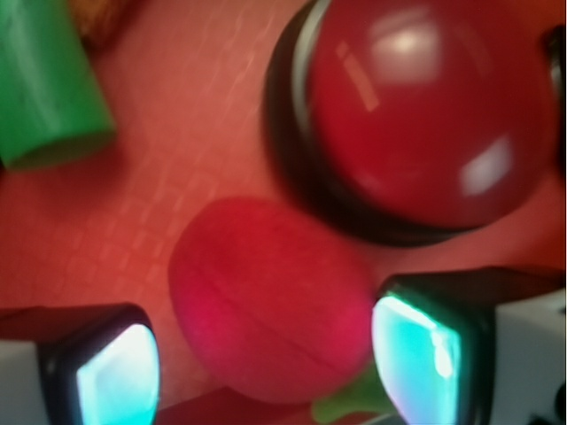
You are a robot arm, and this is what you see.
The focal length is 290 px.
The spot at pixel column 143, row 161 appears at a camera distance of 9.0 centimetres.
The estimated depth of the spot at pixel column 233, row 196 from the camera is 9.2 centimetres.
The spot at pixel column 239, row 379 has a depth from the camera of 5.7 centimetres.
